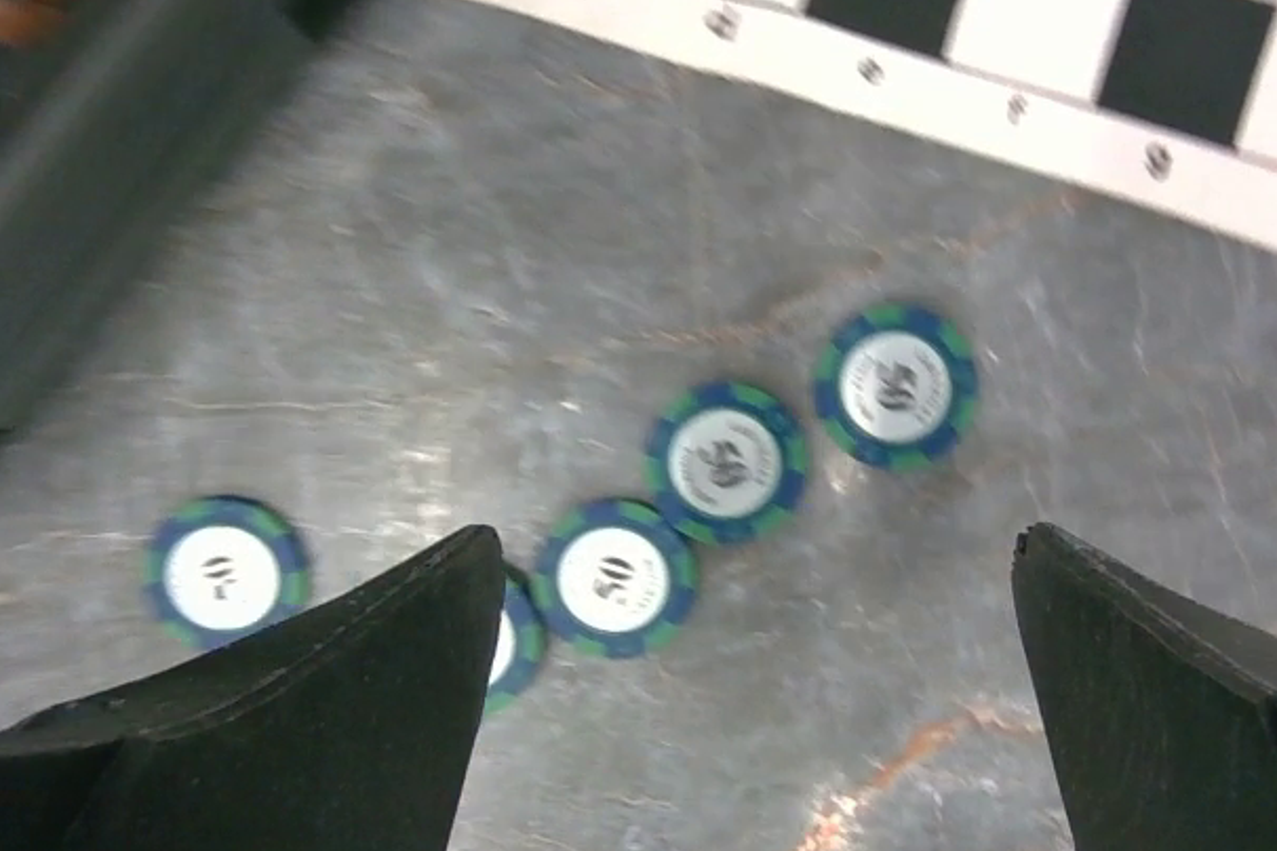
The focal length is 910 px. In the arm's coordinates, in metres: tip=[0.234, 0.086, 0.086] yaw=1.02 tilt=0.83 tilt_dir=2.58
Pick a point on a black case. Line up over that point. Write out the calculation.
Black case: pixel (66, 135)
Where the gripper would land: (758, 490)
Gap right in the picture ≈ -0.125 m
Gap up in the picture ≈ 0.071 m
Picture right, in the arm's axes = (cos(yaw), sin(yaw)) = (cos(1.02), sin(1.02)) = (0.523, 0.852)
Picture up, in the arm's axes = (-sin(yaw), cos(yaw)) = (-0.852, 0.523)
Move = gap right × picture right + gap up × picture up = -0.125 × (0.523, 0.852) + 0.071 × (-0.852, 0.523) = (-0.126, -0.069) m
Goal = tip + move = (0.234, 0.086) + (-0.126, -0.069) = (0.108, 0.017) m
Length of the move = √((-0.126)² + (-0.069)²) = 0.144 m
Lined up already (within 0.02 m)? 0.144 ≥ 0.02, so no
